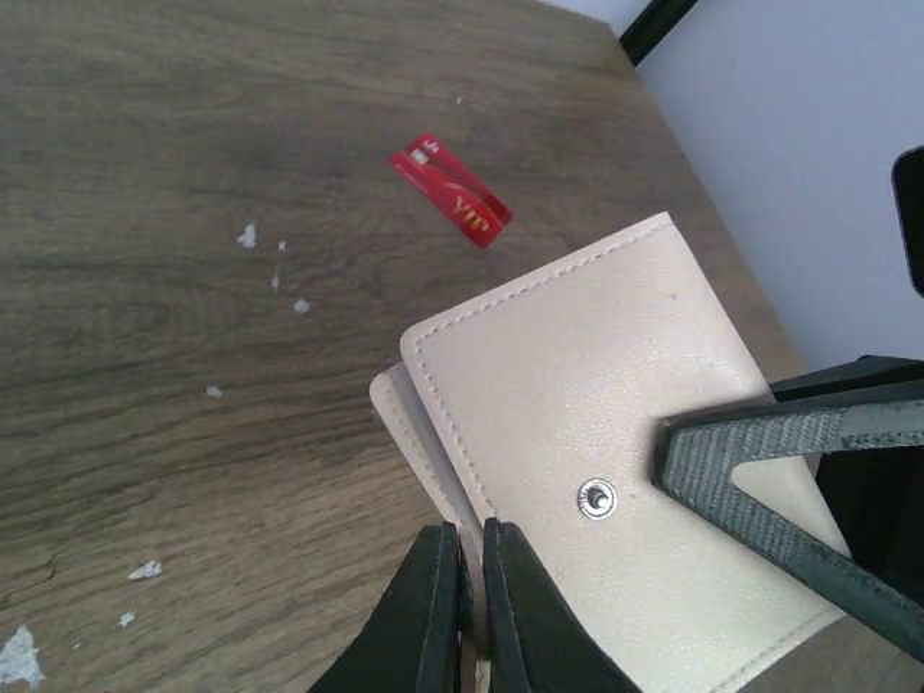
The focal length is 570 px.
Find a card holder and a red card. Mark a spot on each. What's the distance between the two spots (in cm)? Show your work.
Card holder: at (540, 389), depth ~ 12.6 cm
Red card: at (425, 162), depth ~ 38.5 cm
Difference across the image ~ 14.4 cm
Depth difference = 38.5 - 12.6 = 25.9 cm
Straight-line distance = sqrt(difference across the image**2 + depth difference**2) = sqrt(14.4**2 + 25.9**2) = 29.6 cm
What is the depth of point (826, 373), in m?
0.15
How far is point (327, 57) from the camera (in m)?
0.38
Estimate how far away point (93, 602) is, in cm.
19.4
